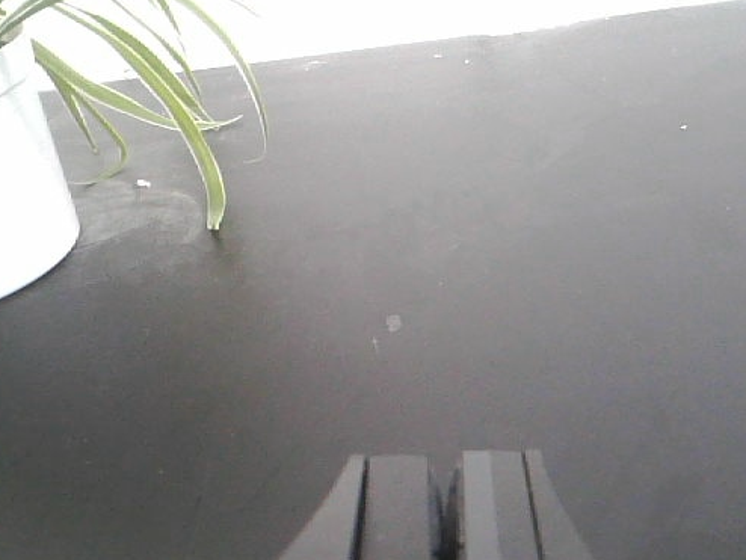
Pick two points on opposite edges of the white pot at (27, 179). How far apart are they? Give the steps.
True size ≈ 14.2 cm
Endpoints: (27, 38), (27, 283)
Size in pixels = 283 − 38 = 245 px
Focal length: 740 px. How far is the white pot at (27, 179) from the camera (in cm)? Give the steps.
Depth = focal length × true size ÷ size in pixels = 740 × 14.2 ÷ 245 = 42.9 cm
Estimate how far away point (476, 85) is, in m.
0.639
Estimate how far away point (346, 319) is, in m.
0.386
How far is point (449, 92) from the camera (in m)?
0.634
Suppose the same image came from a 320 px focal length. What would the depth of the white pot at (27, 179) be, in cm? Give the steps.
Depth = focal length × true size ÷ size in pixels = 320 × 14.2 ÷ 245 = 18.5 cm
